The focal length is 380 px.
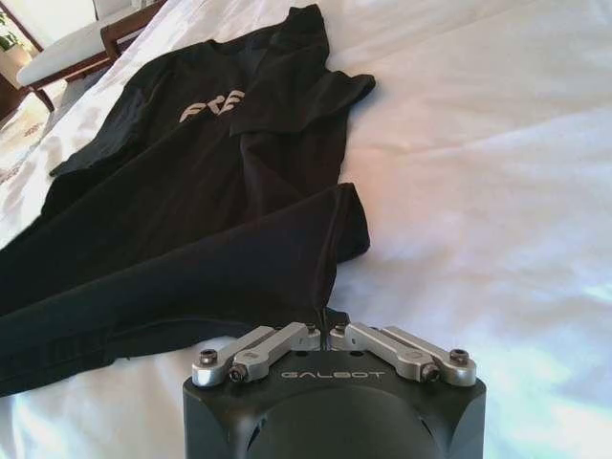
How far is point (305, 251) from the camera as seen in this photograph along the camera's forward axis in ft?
0.85

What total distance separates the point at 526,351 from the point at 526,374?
13 mm

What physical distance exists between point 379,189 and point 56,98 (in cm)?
439.5

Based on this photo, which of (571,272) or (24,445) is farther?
(24,445)

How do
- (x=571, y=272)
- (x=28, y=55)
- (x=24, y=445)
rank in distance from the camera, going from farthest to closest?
(x=28, y=55) → (x=24, y=445) → (x=571, y=272)

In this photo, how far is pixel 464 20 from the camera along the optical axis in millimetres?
440

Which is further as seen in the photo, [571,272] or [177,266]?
[177,266]

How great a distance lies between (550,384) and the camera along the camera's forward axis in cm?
19.7

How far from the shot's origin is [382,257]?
27.6 cm

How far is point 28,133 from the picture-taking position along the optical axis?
3.26 m

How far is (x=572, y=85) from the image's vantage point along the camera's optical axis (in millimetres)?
301

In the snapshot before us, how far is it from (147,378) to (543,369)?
267 millimetres

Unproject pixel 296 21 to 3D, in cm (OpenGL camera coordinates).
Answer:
(-0.7, 31.3, -55.1)

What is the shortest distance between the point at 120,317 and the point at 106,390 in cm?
6.1

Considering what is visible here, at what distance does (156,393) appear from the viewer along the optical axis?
0.905 ft

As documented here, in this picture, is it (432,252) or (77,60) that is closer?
(432,252)

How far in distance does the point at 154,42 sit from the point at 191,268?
2.911 feet

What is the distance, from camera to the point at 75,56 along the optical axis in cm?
305.3

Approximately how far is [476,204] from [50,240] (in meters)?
0.43

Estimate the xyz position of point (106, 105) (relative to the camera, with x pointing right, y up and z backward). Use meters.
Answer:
(-0.392, 0.256, -0.746)

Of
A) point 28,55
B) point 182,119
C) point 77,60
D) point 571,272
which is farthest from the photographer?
point 28,55

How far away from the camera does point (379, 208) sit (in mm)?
305

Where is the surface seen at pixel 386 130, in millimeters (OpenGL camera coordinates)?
(81, 98, -358)
